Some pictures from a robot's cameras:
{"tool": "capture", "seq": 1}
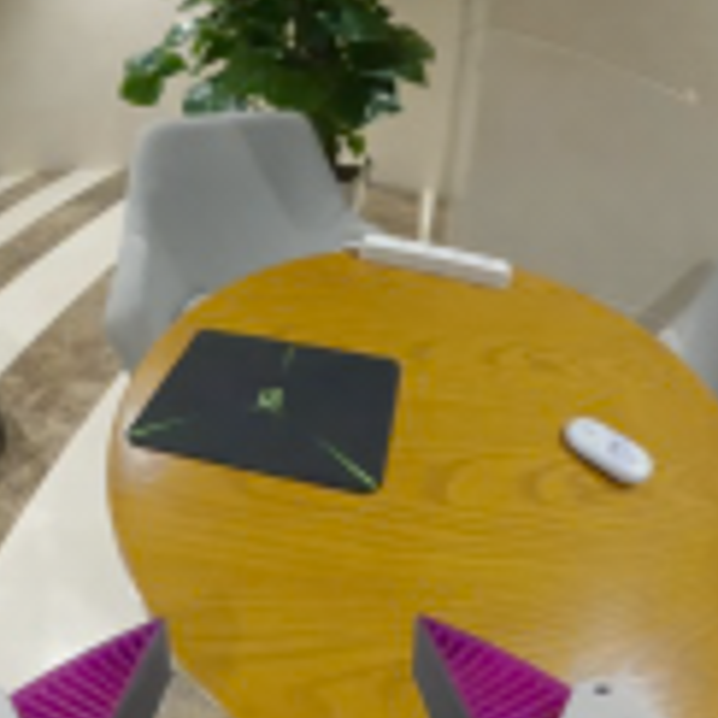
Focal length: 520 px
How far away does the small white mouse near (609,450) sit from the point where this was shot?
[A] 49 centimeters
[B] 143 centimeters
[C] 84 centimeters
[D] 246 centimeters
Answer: A
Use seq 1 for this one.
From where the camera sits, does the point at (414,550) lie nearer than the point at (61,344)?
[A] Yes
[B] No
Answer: A
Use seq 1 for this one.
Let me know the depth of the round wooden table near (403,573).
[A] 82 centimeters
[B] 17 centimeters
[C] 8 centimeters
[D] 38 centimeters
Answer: D
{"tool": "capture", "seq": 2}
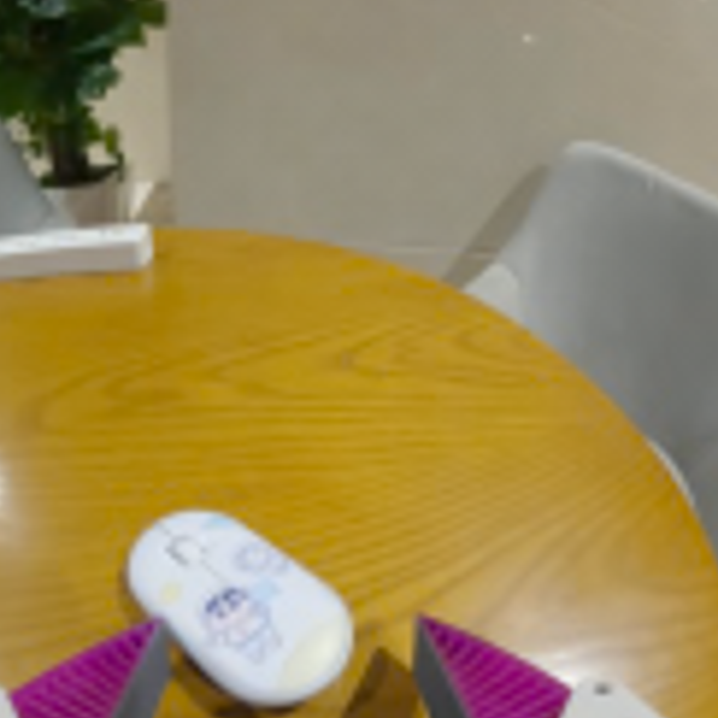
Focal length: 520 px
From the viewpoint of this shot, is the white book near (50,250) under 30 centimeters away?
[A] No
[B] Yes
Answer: A
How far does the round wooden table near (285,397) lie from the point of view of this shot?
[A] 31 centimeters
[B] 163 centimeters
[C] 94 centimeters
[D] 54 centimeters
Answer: A
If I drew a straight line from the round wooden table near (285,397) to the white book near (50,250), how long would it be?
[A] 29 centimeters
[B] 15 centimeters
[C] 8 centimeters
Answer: A
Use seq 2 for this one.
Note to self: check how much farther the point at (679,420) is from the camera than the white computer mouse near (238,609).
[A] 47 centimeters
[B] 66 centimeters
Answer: B
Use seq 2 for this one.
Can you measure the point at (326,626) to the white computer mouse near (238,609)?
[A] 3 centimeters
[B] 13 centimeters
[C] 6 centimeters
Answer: A
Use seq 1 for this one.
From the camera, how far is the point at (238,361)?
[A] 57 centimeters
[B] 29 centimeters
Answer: A
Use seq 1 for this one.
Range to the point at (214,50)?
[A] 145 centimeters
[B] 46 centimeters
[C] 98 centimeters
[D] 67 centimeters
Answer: A
